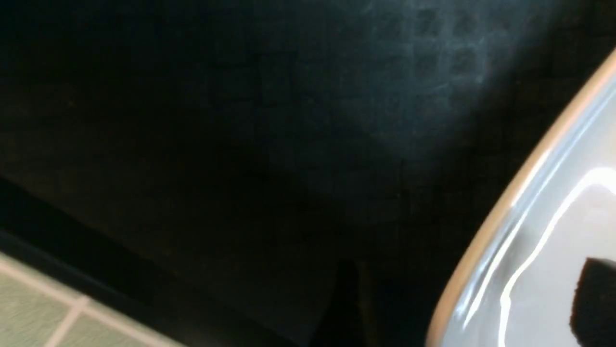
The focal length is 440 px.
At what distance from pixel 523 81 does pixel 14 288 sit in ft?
0.514

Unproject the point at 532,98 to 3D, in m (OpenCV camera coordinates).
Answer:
(0.062, -0.024, 0.126)

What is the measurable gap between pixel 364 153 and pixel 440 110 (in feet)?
0.079

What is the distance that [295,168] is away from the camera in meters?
0.123

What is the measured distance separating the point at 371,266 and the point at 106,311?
83 millimetres

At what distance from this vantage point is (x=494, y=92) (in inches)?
4.85

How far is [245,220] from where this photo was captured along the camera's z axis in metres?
0.127

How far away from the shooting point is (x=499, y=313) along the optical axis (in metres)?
0.149

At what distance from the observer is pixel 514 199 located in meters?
0.120

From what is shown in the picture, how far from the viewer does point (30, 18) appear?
3.92 inches

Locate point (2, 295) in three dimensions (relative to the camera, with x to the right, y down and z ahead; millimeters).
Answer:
(-91, 33, 126)

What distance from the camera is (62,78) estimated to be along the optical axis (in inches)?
4.17

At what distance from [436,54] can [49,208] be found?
0.363 feet

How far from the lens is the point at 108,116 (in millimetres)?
111

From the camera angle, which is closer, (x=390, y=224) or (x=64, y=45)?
(x=64, y=45)

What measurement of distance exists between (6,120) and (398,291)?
122 mm

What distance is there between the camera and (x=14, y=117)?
4.24 inches

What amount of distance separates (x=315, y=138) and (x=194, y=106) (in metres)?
0.033

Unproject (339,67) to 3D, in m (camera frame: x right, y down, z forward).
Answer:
(0.006, -0.030, 0.113)

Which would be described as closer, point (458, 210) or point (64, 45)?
point (64, 45)
